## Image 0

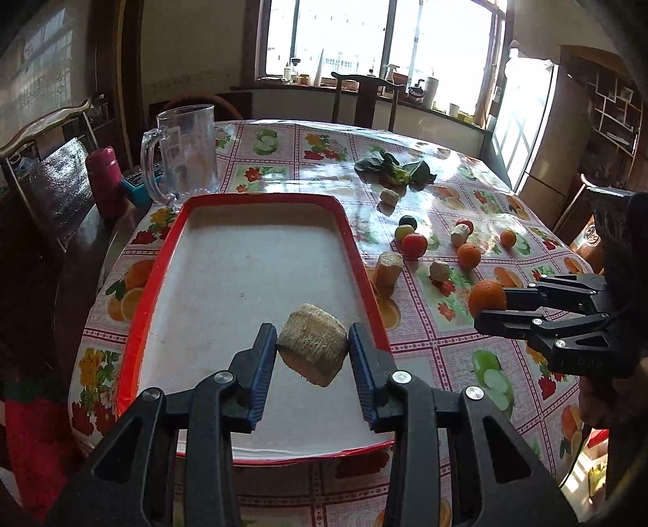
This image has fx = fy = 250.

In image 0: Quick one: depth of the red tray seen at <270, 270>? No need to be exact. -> 262 millimetres
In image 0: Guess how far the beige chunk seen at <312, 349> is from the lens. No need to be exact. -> 108 millimetres
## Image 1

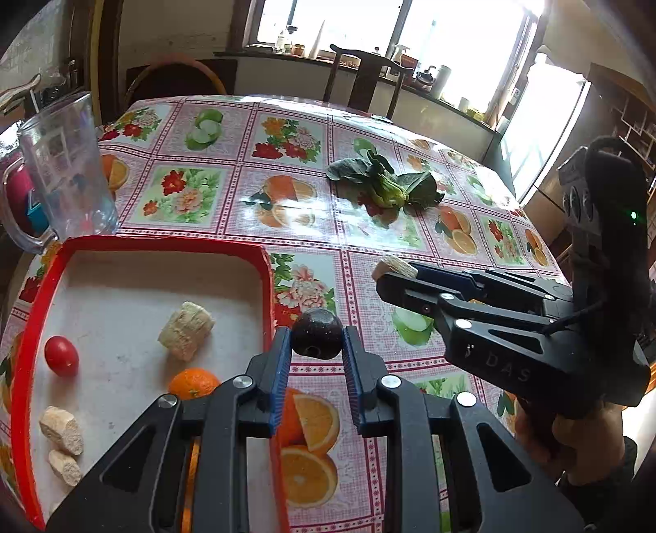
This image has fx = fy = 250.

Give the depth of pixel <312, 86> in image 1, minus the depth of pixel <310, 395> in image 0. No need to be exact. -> 980 millimetres
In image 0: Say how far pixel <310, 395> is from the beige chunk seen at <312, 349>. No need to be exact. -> 90 millimetres
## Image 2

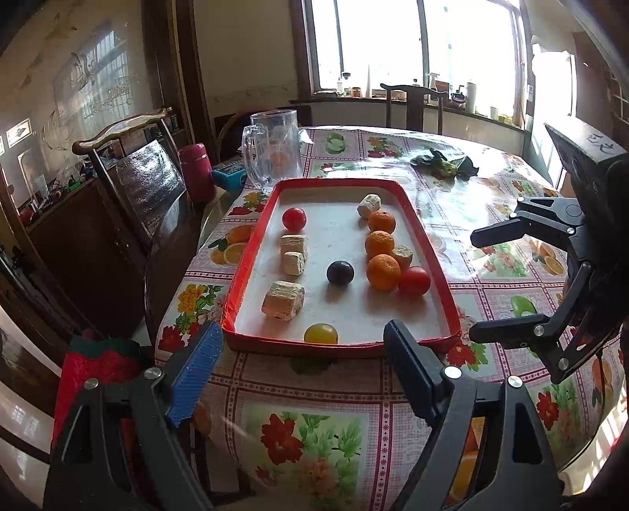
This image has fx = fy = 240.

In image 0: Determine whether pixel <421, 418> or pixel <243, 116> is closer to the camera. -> Pixel <421, 418>
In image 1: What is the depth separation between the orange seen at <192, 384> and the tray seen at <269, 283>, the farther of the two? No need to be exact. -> 59 millimetres
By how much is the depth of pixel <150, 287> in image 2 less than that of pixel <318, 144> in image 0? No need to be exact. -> 165 millimetres
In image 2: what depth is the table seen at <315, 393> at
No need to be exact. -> 167 millimetres
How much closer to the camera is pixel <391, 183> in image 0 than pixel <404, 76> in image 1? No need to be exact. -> 610 millimetres
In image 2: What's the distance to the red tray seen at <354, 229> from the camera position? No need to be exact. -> 324 millimetres
